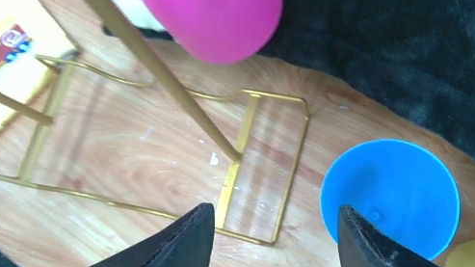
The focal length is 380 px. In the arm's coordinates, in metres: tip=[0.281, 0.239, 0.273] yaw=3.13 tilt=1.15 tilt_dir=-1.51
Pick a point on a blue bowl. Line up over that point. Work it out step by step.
Blue bowl: at (391, 179)
Where the gripper would land: (320, 249)
Error right in the picture ≈ 0.064 m
Error up in the picture ≈ 0.046 m
Picture right, in the arm's axes = (cos(yaw), sin(yaw)) = (cos(3.13), sin(3.13)) = (-1.000, 0.012)
Picture up, in the arm's axes = (-sin(yaw), cos(yaw)) = (-0.012, -1.000)
Move = error right × picture right + error up × picture up = 0.064 × (-1.000, 0.012) + 0.046 × (-0.012, -1.000) = (-0.065, -0.045) m
Goal = tip + move = (0.281, 0.239) + (-0.065, -0.045) = (0.216, 0.194) m
Length of the move = √((-0.065)² + (-0.045)²) = 0.079 m
Lined up to begin with (within 0.02 m)? 0.079 ≥ 0.02, so no
